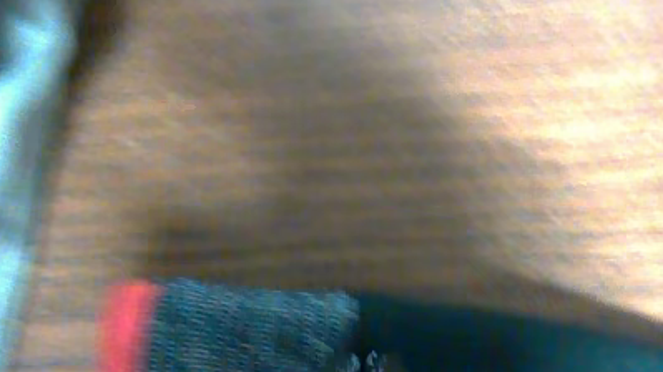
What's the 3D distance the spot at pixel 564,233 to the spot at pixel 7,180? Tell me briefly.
It comes to 4.5 inches.
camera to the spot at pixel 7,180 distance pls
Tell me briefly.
4.1 inches, roughly.
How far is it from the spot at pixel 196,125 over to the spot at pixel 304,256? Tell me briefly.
About 1.6 inches.
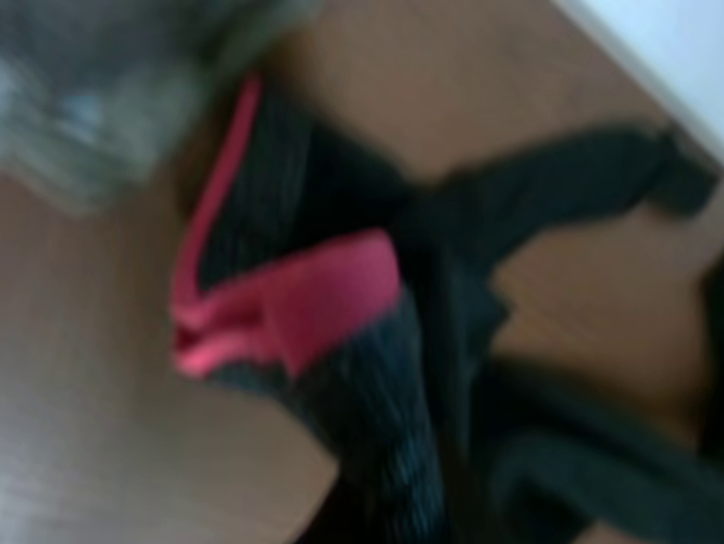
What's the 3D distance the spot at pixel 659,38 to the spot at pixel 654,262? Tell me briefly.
It comes to 9.4 inches.
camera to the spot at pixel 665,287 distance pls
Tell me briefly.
20.9 inches, roughly.
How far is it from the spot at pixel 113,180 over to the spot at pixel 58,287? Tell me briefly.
About 2.5 inches.
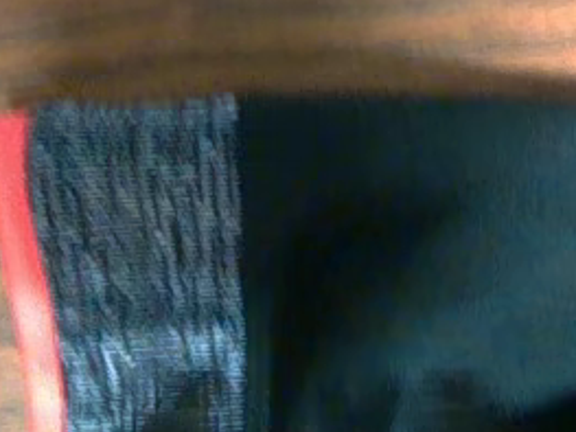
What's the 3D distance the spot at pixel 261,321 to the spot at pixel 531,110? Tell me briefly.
It comes to 2.7 inches.
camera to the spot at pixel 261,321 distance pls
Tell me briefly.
5.5 inches, roughly.
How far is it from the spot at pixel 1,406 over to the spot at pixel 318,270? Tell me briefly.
About 2.7 inches.
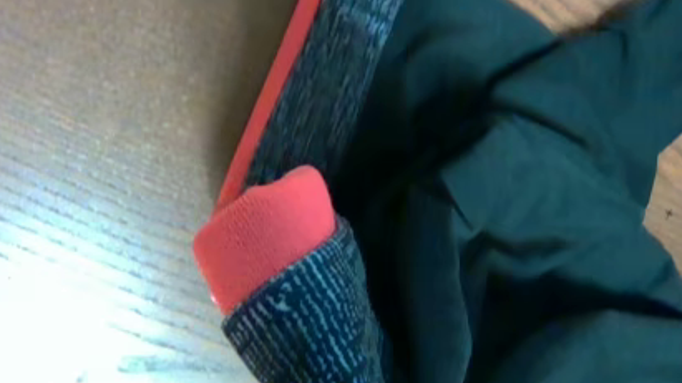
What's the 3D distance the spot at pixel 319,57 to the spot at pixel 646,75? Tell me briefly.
It comes to 7.5 inches.
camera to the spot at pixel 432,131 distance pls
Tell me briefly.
10.6 inches, roughly.
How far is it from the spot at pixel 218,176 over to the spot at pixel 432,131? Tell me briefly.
About 4.2 inches.
